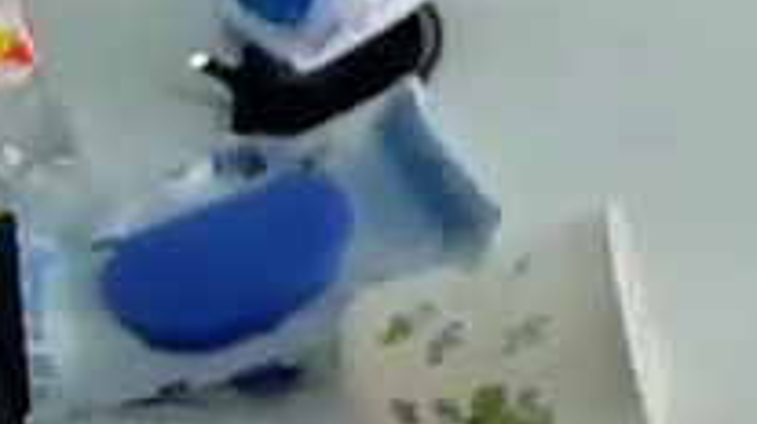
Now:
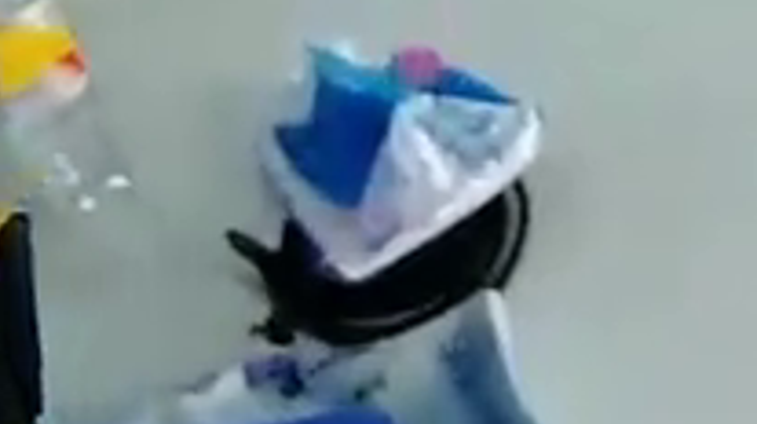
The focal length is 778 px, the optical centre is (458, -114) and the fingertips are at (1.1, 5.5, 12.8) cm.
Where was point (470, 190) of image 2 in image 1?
[396, 0]
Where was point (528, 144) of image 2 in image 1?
out of view
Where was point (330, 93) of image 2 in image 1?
out of view
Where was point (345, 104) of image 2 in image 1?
out of view
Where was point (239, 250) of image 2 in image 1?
[207, 72]
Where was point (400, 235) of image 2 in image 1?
[339, 35]
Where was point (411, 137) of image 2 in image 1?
out of view
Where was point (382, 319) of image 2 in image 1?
[325, 110]
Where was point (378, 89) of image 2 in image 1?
out of view
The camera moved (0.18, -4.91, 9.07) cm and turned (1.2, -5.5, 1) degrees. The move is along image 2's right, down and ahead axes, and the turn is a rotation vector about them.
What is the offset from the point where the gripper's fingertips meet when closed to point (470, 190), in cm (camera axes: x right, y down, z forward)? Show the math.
In image 1: (396, 0)
Lens distortion: too large to triangulate
Depth by eye ≈ 27.0 cm
Right of the camera ≈ 0.5 cm
Down from the camera ≈ 11.2 cm
Offset = (right, down, depth) - fingertips = (0.5, 11.2, 27.0) - (1.1, 5.5, 12.8) = (-0.6, 5.7, 14.2) cm
Would closing now pinch that exact spot? no
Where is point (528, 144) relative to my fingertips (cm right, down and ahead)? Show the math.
In image 1: out of view, so can't triangulate
Depth by eye ≈ 28.4 cm
Right of the camera ≈ 2.7 cm
Down from the camera ≈ 9.8 cm
Offset = (right, down, depth) - fingertips = (2.7, 9.8, 28.4) - (1.1, 5.5, 12.8) = (1.6, 4.3, 15.6) cm
Would closing now pinch that exact spot? no
